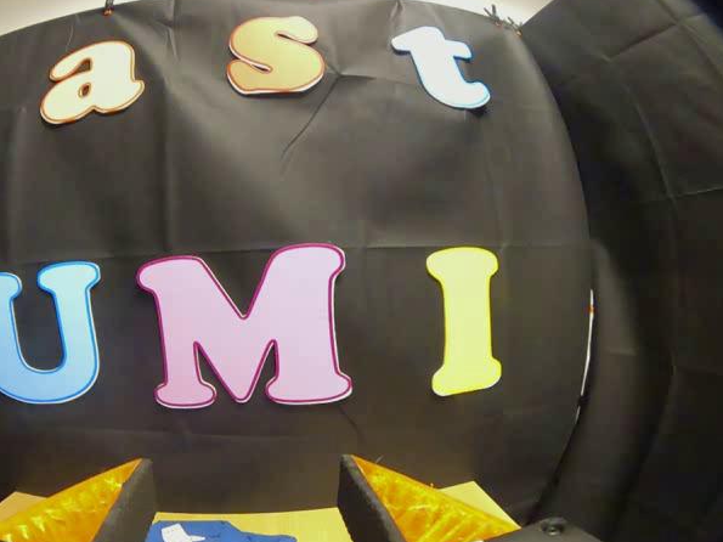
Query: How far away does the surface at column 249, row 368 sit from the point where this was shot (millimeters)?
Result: 659 millimeters.
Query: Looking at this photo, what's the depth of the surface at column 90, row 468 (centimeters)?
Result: 57.6 centimeters.
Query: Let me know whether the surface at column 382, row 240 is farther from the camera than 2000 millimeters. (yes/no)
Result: No.
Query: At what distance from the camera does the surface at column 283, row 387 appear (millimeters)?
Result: 675 millimeters.
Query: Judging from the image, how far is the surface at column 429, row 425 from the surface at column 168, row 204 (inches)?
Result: 28.3 inches.
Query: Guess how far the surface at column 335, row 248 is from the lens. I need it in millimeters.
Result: 711 millimeters.
